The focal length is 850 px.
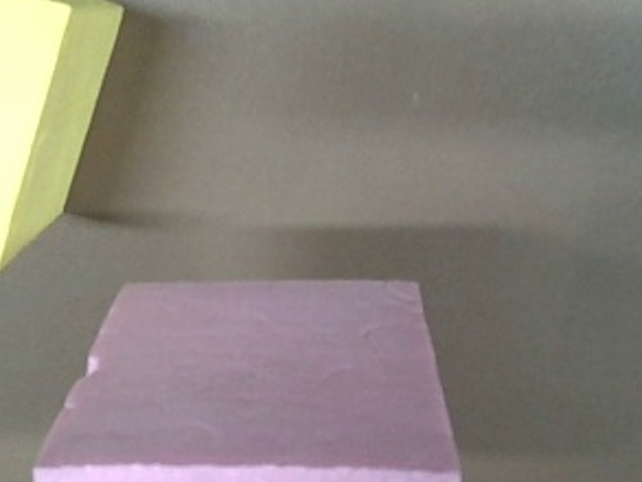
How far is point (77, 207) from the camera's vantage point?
0.249 metres

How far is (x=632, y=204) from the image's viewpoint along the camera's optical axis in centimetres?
25.4

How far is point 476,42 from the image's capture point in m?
0.239

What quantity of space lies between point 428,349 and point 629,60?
0.136m

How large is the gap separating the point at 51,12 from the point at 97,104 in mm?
64

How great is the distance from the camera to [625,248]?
257 millimetres

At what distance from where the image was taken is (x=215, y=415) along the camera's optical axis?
0.424ft

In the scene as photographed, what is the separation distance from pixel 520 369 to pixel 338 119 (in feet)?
0.319

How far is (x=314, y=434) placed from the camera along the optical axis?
0.125 meters

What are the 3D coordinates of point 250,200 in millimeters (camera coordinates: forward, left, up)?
(250, 21, 12)

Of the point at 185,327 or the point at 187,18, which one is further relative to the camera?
the point at 187,18

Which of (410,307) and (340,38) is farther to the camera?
(340,38)

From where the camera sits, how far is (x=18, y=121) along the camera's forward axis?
183 millimetres

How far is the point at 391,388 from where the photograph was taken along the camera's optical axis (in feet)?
0.448

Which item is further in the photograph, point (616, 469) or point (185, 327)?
point (616, 469)

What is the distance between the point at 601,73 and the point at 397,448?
6.26 inches

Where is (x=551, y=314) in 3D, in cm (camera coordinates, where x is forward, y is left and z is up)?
(26.2, -7.1, -2.3)

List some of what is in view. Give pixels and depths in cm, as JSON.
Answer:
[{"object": "pink foam cube", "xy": [255, 406], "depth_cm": 13.1}]
